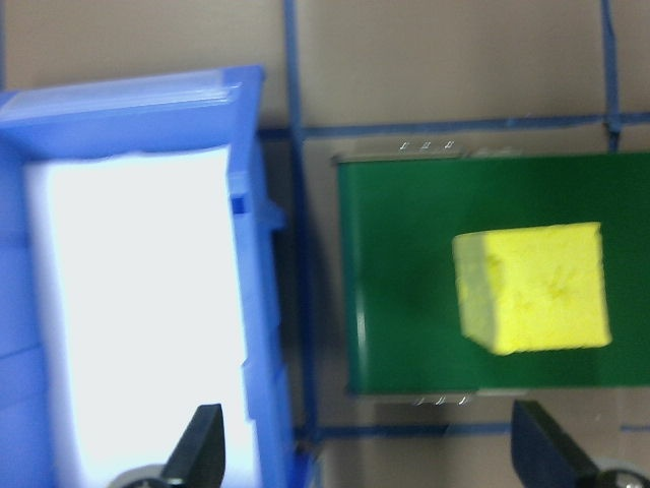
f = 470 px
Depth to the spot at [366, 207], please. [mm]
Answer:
I'd say 334 mm.
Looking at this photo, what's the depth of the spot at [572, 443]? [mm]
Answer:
About 116 mm.
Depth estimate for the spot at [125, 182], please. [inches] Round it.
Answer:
It's 14 in away.
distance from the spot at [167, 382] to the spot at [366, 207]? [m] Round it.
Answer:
Around 0.20 m, point to point.
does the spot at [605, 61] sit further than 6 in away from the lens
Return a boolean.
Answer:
True
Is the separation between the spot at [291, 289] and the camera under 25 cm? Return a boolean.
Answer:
False
